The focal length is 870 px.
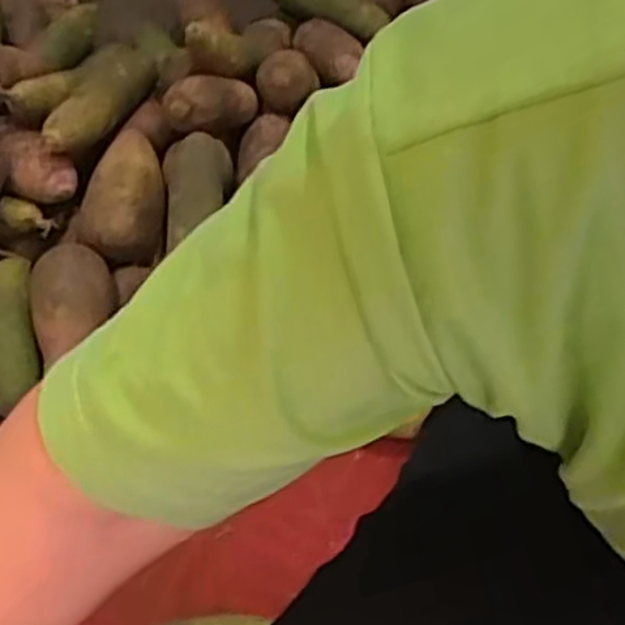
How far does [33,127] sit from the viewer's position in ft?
3.098

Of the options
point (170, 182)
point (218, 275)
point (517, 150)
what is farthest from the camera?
point (170, 182)

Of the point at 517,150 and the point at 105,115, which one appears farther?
the point at 105,115

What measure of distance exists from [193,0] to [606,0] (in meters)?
1.057

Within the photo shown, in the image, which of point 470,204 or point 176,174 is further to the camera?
point 176,174

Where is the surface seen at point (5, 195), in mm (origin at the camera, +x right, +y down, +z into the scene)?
(-328, -126, 910)

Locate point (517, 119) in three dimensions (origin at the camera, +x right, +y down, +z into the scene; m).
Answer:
(0.047, -0.044, 0.198)

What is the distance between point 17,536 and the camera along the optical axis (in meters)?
0.288

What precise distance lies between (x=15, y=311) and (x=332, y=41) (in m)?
0.569

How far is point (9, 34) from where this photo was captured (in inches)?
45.77

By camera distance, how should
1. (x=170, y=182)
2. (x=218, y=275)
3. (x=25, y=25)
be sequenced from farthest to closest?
1. (x=25, y=25)
2. (x=170, y=182)
3. (x=218, y=275)

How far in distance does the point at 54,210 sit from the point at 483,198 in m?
0.785

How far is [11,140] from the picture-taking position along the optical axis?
905 mm

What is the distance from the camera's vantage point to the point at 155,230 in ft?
2.973

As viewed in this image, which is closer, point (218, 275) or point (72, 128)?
point (218, 275)

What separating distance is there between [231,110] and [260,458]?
2.330ft

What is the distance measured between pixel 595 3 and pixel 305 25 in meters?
1.020

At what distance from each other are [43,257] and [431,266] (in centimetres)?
66.7

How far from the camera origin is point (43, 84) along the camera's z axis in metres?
0.923

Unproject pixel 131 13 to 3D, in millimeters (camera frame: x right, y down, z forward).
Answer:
(-266, -439, 1244)

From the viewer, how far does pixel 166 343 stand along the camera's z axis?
10.55 inches

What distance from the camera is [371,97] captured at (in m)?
0.220

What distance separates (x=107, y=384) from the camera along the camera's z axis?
0.890ft
